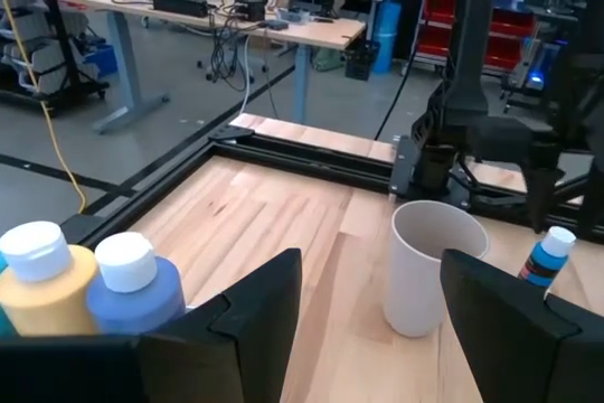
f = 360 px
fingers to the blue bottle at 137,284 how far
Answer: 6.1 inches
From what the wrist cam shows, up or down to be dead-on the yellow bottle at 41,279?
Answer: Down
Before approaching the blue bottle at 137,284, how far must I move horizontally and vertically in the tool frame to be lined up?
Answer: Left: 4.9 inches, then down: 2.2 inches
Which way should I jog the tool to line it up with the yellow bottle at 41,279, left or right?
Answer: Left
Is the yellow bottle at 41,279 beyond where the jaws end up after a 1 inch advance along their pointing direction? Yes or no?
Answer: Yes
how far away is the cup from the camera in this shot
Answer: 11.5 inches
